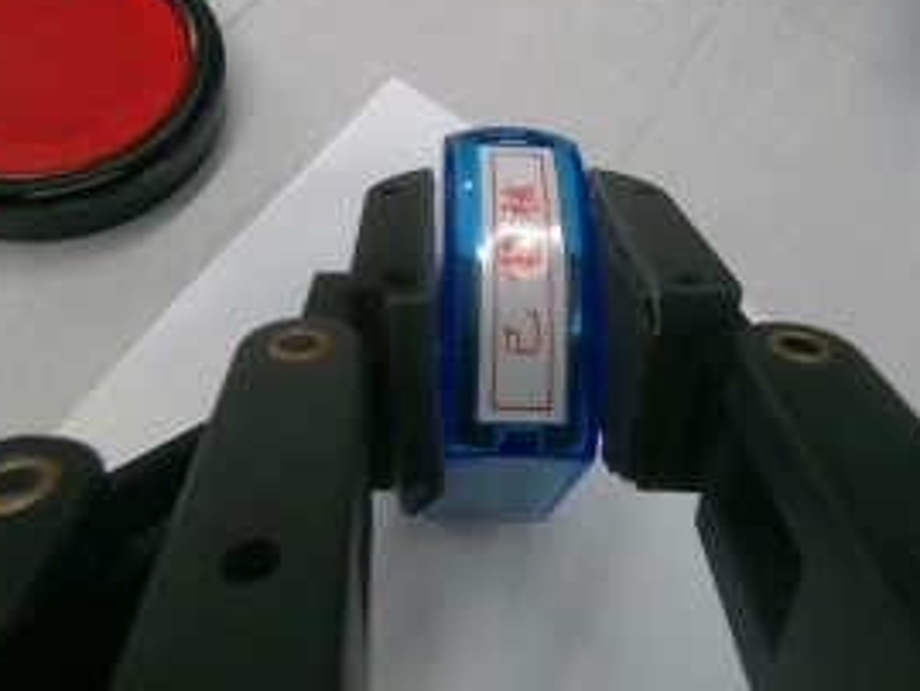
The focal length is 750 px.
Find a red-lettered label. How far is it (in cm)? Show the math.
Pixel: (521, 295)
Edge pixels: (521, 148), (521, 422)
Size in the image = 422 - 148 = 274 px
True size ~ 3.5 cm
Distance from the camera = focal length * true size / size in the image = 750 * 3.5 / 274 = 9.6 cm
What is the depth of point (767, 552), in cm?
7.6
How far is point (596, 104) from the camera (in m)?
0.179
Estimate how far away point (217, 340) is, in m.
0.136
